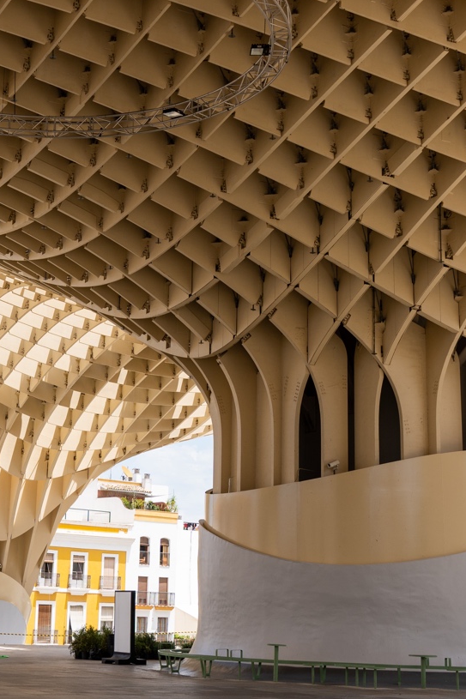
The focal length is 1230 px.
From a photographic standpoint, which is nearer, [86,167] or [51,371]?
[86,167]

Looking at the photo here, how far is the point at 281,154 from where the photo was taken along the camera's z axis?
93.2 feet

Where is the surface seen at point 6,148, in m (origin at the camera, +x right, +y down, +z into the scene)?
(-5.47, -4.85, 29.17)

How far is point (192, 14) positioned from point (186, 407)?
121ft

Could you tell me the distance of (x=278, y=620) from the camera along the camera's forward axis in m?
34.4

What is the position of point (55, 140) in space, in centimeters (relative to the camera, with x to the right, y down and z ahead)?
(-416, -491, 2836)

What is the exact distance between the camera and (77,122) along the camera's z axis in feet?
83.3

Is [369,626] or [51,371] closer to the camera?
[369,626]

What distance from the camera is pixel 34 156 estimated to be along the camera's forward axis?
95.5 ft

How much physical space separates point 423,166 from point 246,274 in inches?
295

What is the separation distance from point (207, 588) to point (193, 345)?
24.3 ft

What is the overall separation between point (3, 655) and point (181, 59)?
26.3 m

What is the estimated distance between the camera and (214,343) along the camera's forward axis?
3774 cm

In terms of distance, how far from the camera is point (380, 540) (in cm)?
3282

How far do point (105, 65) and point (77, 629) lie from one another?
61.6 m

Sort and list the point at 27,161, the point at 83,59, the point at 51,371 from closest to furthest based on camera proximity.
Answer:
the point at 83,59, the point at 27,161, the point at 51,371

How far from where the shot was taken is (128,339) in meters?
50.7

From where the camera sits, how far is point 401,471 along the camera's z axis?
33.0m

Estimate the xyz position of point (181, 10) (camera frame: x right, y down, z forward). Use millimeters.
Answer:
(-998, -6600, 23458)

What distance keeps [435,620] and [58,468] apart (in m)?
29.6

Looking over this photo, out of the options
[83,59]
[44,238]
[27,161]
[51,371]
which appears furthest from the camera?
[51,371]

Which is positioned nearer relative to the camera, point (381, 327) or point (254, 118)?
point (254, 118)

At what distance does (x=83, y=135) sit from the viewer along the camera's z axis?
26501 millimetres
